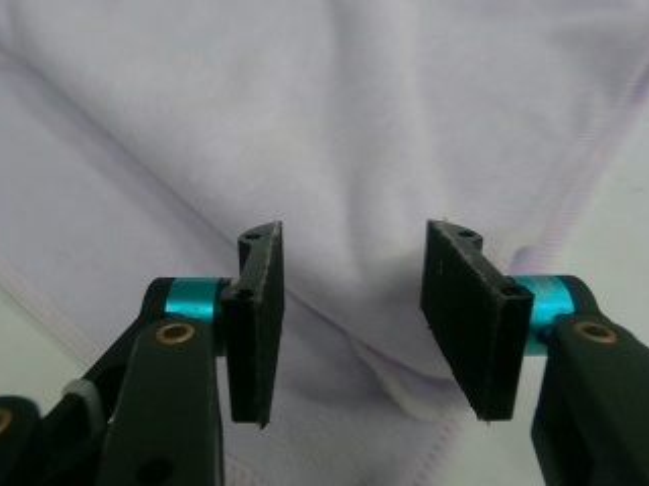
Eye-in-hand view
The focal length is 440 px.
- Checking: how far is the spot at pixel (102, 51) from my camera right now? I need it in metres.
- Approximately 0.190 m.
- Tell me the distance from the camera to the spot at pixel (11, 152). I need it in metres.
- Approximately 0.173 m.
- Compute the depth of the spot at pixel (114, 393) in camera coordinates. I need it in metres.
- Approximately 0.066 m.
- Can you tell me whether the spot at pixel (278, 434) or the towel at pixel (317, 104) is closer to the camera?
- The spot at pixel (278, 434).
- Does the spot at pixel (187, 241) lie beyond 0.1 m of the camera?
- Yes.
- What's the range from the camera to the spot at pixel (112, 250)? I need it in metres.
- Approximately 0.150 m.
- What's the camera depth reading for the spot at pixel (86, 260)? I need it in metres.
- Approximately 0.148 m.
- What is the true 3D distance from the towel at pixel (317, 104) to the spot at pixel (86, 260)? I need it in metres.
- Approximately 0.105 m.
